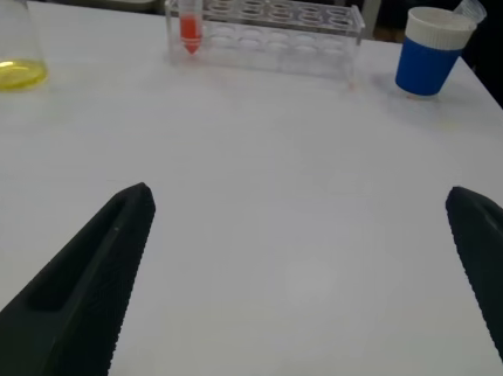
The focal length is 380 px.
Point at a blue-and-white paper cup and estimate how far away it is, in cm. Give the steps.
Position in the image: (440, 29)
Edges: (403, 46), (458, 57)
Apparent size = sqrt((458 - 403)^2 + (57 - 46)^2) = 56 px
Actual size: about 6.4 cm
Depth = focal length * actual size / apparent size = 380 * 6.4 / 56 = 43.4 cm
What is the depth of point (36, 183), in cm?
31.4
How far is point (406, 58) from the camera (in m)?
0.467
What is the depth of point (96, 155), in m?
0.348
